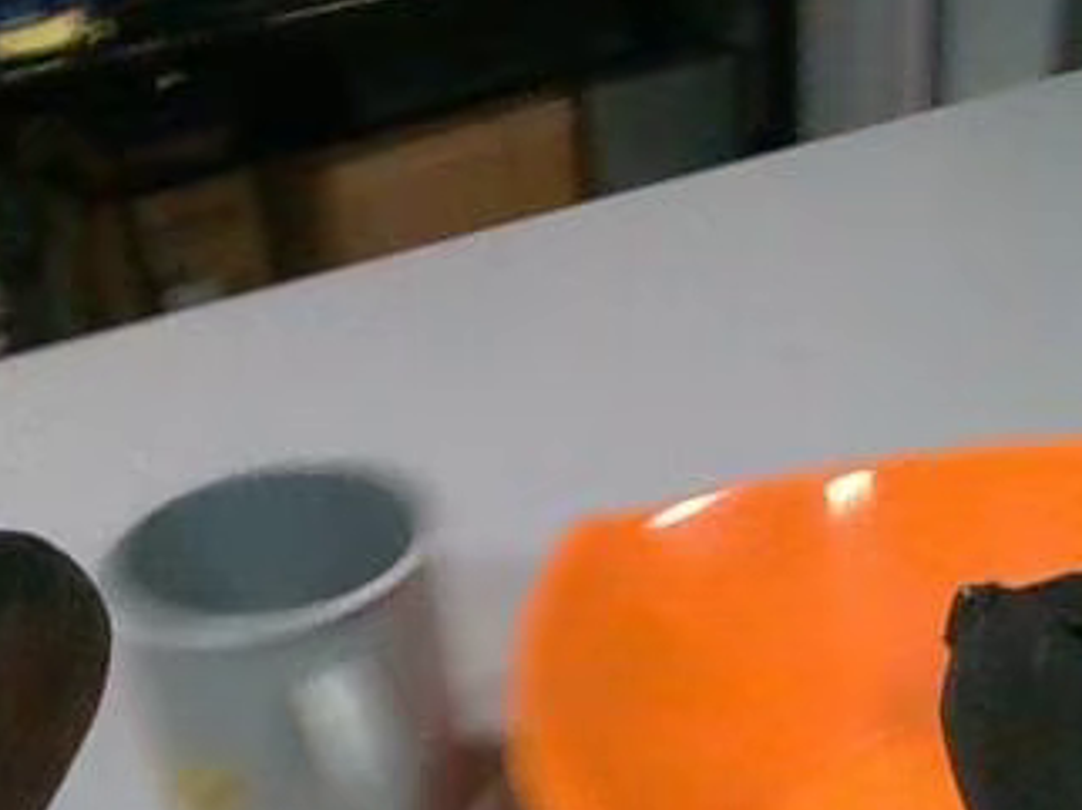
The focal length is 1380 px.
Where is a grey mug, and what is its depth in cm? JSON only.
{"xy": [277, 670], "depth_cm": 28.2}
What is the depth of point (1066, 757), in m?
0.08
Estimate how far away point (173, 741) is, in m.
0.31
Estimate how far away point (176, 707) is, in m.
0.30
